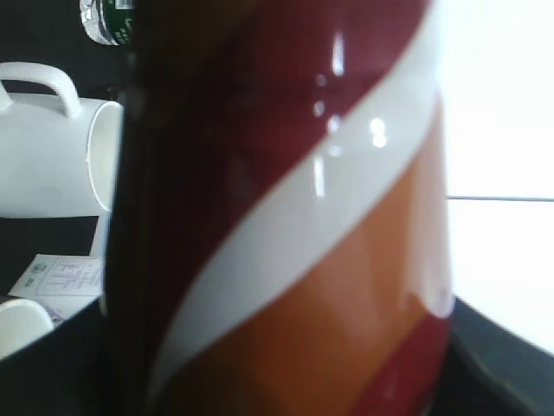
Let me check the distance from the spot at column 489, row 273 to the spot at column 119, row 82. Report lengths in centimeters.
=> 48.3
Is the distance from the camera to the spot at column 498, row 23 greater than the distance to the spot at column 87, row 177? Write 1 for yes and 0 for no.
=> 1
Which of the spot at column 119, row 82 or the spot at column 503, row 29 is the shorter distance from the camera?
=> spot at column 119, row 82
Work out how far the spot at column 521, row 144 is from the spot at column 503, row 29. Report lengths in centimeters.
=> 14.3
